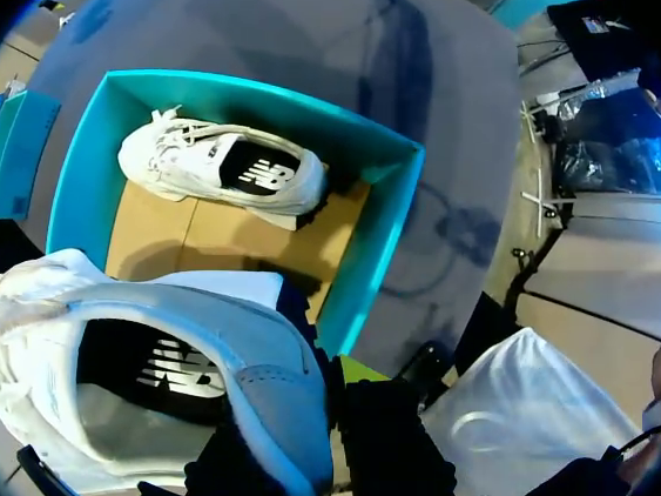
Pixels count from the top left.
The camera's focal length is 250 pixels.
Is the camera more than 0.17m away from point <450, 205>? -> Yes.
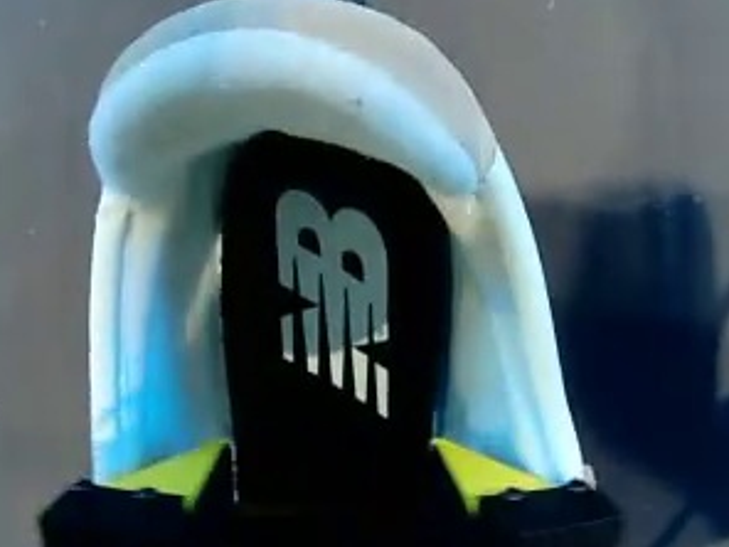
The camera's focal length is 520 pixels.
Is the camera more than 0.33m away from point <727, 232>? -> No.
